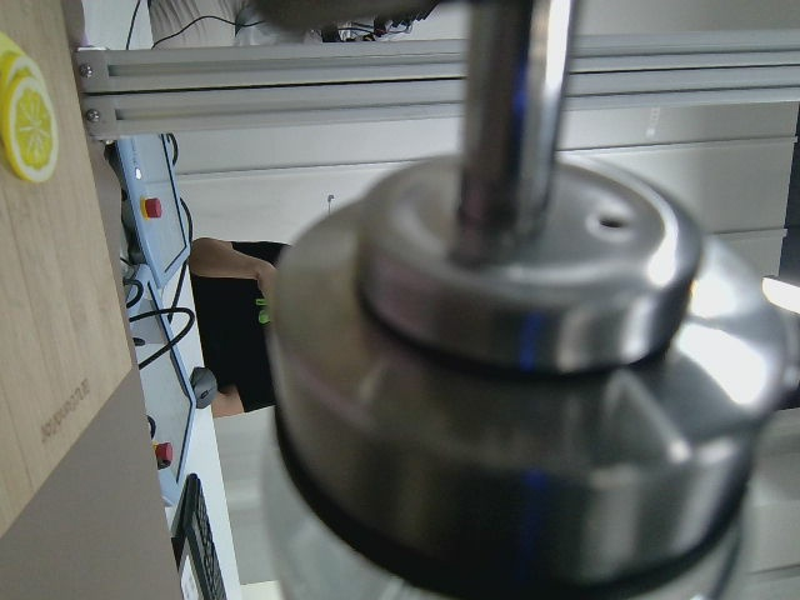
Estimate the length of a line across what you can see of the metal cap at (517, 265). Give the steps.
Physical size ≈ 10.0 cm
Endpoints: (359, 264), (695, 268)
Size in pixels = sqrt((695 - 359)^2 + (268 - 264)^2) = 336 px
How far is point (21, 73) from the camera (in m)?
0.31
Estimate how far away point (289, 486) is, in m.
0.17
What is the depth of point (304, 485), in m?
0.16
